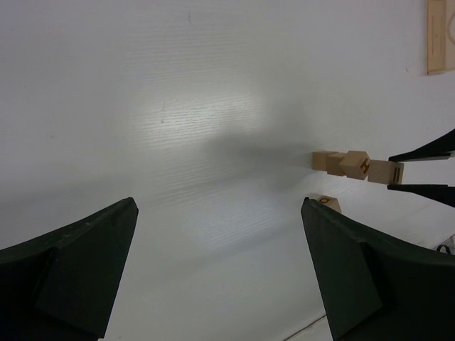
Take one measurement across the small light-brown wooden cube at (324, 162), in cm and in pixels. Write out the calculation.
Physical span ~ 3.1 cm
Edges: (324, 151), (324, 170)
Span in pixels = 170 - 151 = 19 px
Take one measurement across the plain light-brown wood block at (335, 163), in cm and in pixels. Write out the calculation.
Physical span ~ 3.4 cm
Edges: (335, 175), (336, 153)
Span in pixels = sqrt((336 - 335)**2 + (175 - 153)**2) = 22 px
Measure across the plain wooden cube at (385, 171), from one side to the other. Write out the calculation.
Physical span ~ 2.8 cm
Edges: (384, 183), (387, 161)
Span in pixels = sqrt((387 - 384)**2 + (183 - 161)**2) = 22 px
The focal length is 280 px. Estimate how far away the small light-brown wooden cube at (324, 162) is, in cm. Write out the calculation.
Distance from the camera = focal length * physical span / span in pixels = 280 * 3.1 / 19 = 45.7 cm
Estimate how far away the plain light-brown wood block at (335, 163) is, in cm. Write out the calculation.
Distance from the camera = focal length * physical span / span in pixels = 280 * 3.4 / 22 = 43.3 cm
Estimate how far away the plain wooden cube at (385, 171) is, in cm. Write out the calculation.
Distance from the camera = focal length * physical span / span in pixels = 280 * 2.8 / 22 = 35.6 cm
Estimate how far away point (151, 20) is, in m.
0.322
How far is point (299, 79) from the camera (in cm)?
43.0
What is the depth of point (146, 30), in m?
0.320
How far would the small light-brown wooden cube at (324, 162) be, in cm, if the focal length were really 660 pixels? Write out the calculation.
Distance from the camera = focal length * physical span / span in pixels = 660 * 3.1 / 19 = 107.7 cm
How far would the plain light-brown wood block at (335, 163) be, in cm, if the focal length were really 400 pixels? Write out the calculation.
Distance from the camera = focal length * physical span / span in pixels = 400 * 3.4 / 22 = 61.8 cm
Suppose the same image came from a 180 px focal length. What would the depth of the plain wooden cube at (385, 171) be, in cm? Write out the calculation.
Distance from the camera = focal length * physical span / span in pixels = 180 * 2.8 / 22 = 22.9 cm
